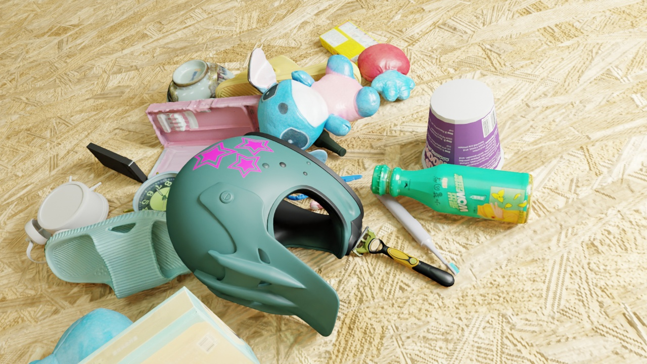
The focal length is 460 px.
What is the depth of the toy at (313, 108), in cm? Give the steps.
Endpoints: (258, 102), (380, 101)
Real size: about 19.7 cm
Apparent size = sqrt((380 - 258)^2 + (102 - 101)^2) = 122 px
Distance = focal length * real size / apparent size = 460 * 19.7 / 122 = 74.3 cm
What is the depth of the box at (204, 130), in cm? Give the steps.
Endpoints: (145, 113), (258, 103)
Real size: about 19.8 cm
Apparent size = sqrt((258 - 145)^2 + (113 - 103)^2) = 113 px
Distance = focal length * real size / apparent size = 460 * 19.8 / 113 = 80.6 cm
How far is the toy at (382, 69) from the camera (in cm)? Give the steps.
Endpoints: (387, 43), (387, 100)
Real size: about 10.3 cm
Apparent size = 100 - 43 = 57 px
Distance = focal length * real size / apparent size = 460 * 10.3 / 57 = 83.1 cm
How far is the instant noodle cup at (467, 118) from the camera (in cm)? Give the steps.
Endpoints: (462, 78), (462, 165)
Real size: about 12.6 cm
Apparent size = 165 - 78 = 87 px
Distance = focal length * real size / apparent size = 460 * 12.6 / 87 = 66.6 cm
